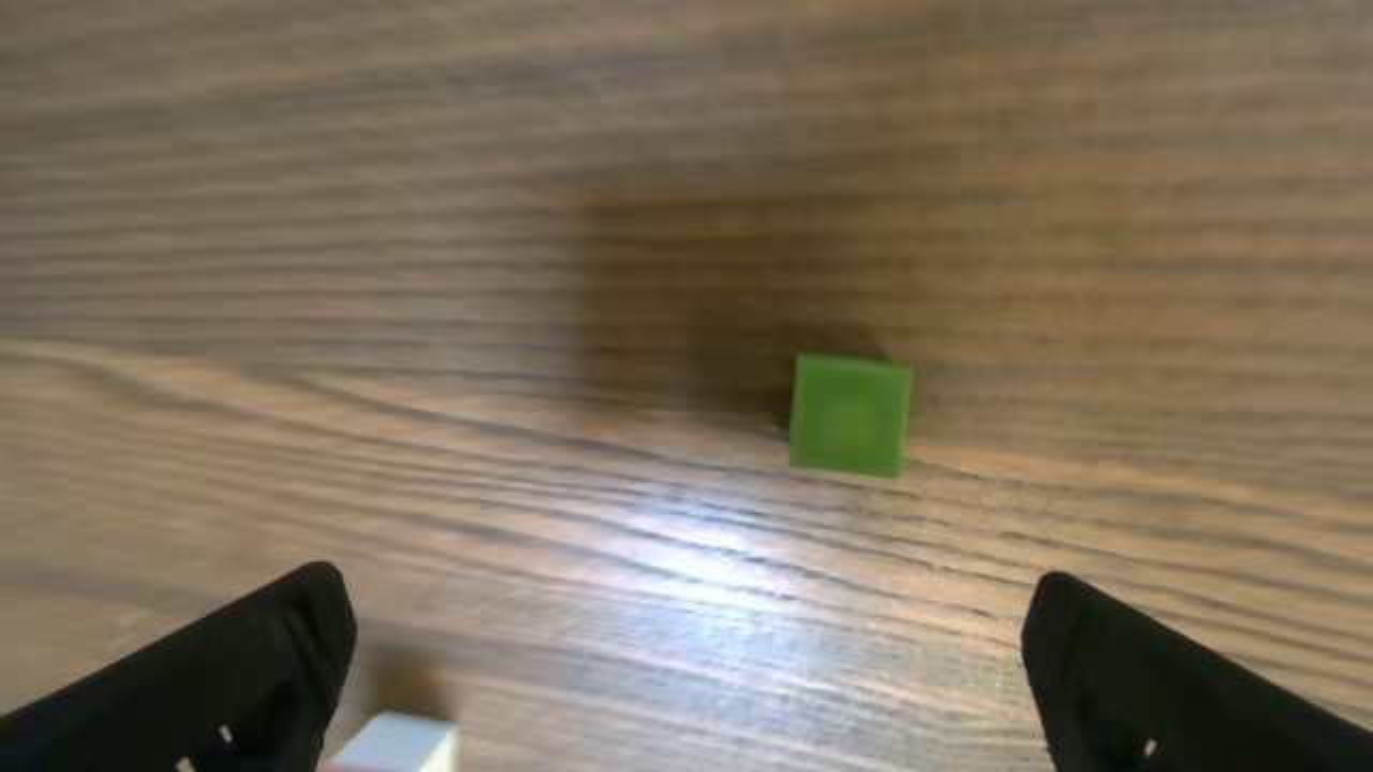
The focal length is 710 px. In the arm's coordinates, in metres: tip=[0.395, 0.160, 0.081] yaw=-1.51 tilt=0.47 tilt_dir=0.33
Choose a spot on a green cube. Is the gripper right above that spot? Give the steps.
Green cube: at (850, 397)
Going straight down, the gripper lands at: (734, 488)
Gap right in the picture ≈ 0.029 m
Gap up in the picture ≈ 0.027 m
Picture right, in the arm's axes = (cos(yaw), sin(yaw)) = (cos(-1.51), sin(-1.51)) = (0.061, -0.998)
Picture up, in the arm's axes = (-sin(yaw), cos(yaw)) = (0.998, 0.061)
Move = gap right × picture right + gap up × picture up = 0.029 × (0.061, -0.998) + 0.027 × (0.998, 0.061) = (0.029, -0.027) m
Goal = tip + move = (0.395, 0.160) + (0.029, -0.027) = (0.424, 0.133) m
Distance to move = √(0.029² + (-0.027)²) = 0.040 m
Lined up (within 0.02 m)? 0.040 ≥ 0.02, so no
